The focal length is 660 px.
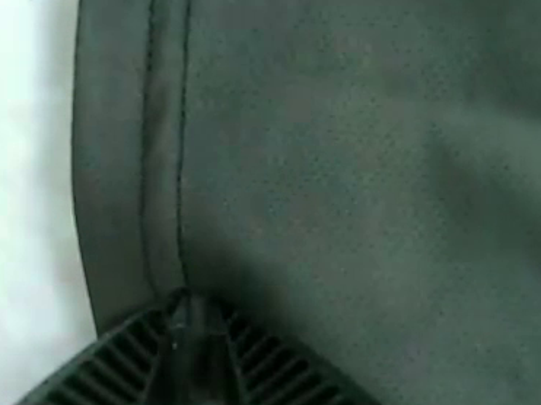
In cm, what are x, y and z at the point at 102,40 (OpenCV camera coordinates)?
(-3.1, -3.0, 12.1)

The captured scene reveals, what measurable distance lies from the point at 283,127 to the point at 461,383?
0.056 meters

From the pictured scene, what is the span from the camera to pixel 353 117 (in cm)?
12.2

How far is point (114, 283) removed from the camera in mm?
123

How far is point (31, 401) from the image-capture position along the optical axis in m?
0.093

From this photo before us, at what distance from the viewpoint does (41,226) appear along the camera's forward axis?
0.420ft

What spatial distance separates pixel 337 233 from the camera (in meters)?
0.120

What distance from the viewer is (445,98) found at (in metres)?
0.122

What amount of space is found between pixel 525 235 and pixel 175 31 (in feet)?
0.241

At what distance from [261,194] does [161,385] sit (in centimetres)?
3.8

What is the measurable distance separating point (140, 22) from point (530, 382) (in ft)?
0.315

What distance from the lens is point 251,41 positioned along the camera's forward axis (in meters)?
0.123

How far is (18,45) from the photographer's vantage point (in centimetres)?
12.7

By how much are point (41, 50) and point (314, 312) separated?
0.238 feet

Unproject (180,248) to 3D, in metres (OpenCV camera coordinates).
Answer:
(-0.017, 0.009, 0.122)

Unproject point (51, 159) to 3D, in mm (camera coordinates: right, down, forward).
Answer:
(-43, -8, 127)

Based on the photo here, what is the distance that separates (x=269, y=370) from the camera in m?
0.105

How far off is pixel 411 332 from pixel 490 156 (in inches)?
1.37
